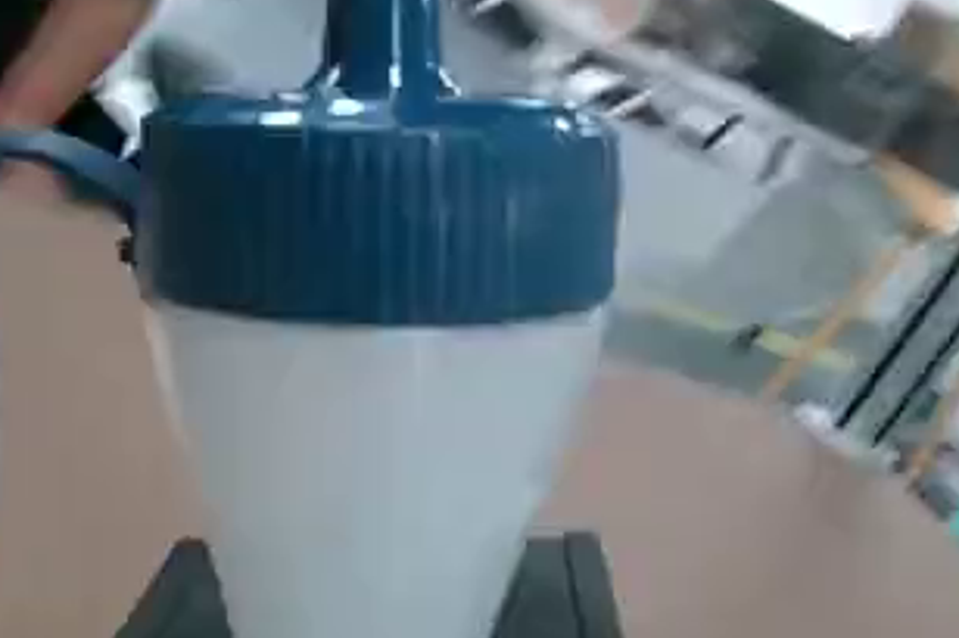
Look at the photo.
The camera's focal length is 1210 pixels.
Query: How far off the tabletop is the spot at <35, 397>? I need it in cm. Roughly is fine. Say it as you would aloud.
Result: Zero centimetres.
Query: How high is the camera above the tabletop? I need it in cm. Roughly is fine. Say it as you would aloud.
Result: Twenty-seven centimetres.
